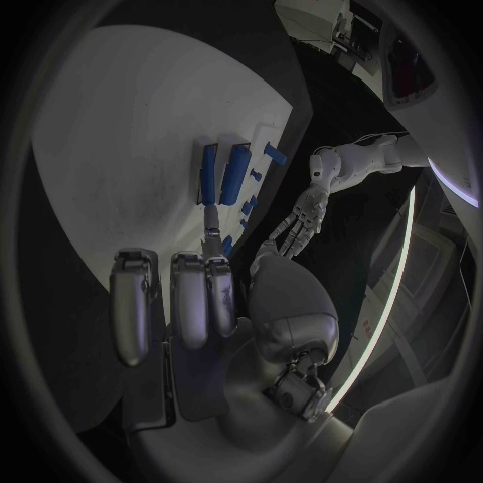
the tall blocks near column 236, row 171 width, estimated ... 2.3 cm
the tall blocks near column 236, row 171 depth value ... 14.9 cm
